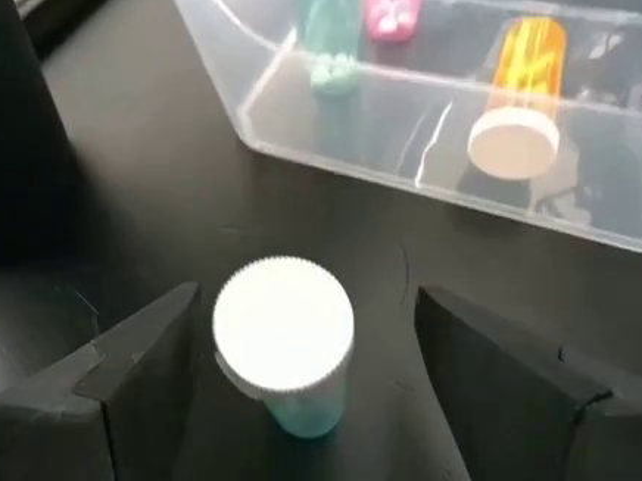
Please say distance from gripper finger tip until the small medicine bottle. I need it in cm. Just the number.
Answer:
2.1
